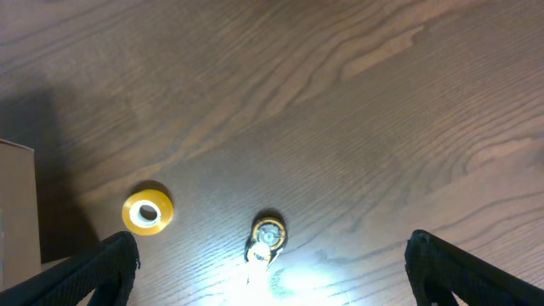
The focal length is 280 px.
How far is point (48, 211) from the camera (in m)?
0.350
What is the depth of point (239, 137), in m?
0.347
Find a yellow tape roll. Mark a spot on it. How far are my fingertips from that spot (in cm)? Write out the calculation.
Where the fingertips would meet: at (268, 253), depth: about 9.5 cm
Yellow tape roll: at (150, 198), depth: about 33.3 cm
Ahead = object depth - fingertip depth = 33.3 - 9.5 = 23.8 cm
Right of the fingertips: about -14.5 cm
Down from the fingertips: about 2.2 cm
Distance = sqrt(ahead^2 + right^2 + down^2) = sqrt(23.8^2 + (-14.5)^2 + 2.2^2) = 28.0 cm
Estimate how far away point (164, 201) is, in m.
0.338
